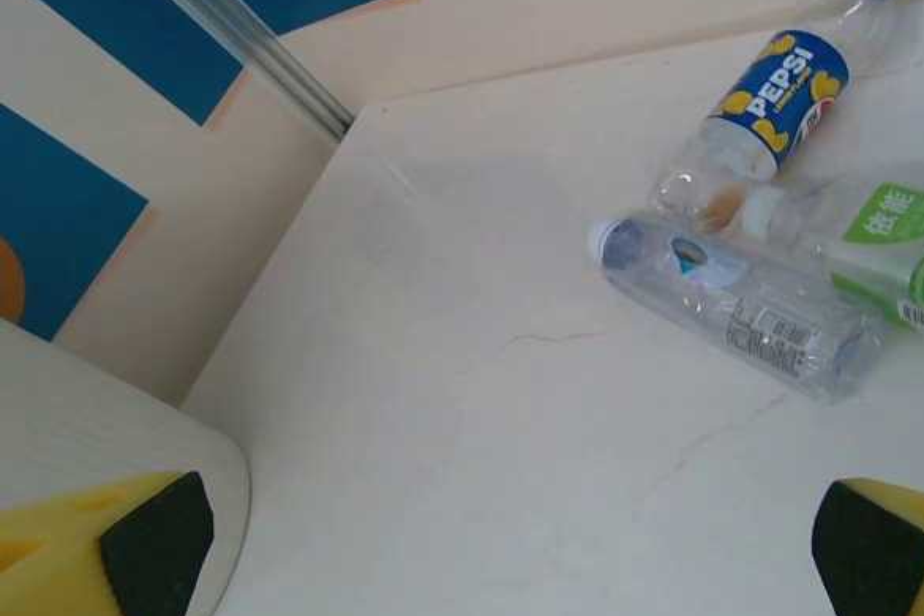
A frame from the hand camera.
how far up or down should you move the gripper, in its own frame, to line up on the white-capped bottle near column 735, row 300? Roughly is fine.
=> Down by 83 mm
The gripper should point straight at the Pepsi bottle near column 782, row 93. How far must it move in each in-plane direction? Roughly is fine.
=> Right by 166 mm, then up by 6 mm
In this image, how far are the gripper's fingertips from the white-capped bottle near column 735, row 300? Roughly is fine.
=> 263 mm
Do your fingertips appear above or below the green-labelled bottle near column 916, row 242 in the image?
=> Below
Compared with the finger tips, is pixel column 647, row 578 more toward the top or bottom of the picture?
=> Bottom
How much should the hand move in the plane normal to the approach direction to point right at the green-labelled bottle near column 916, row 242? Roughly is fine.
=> Right by 188 mm, then down by 38 mm
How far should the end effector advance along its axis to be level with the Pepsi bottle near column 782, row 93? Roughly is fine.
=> 320 mm
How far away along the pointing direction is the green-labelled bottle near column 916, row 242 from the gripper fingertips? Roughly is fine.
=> 194 mm
